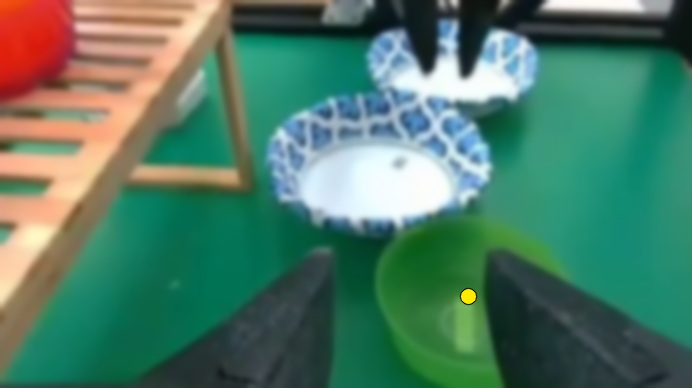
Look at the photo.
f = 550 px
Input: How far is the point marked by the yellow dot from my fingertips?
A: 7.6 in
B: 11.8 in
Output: B
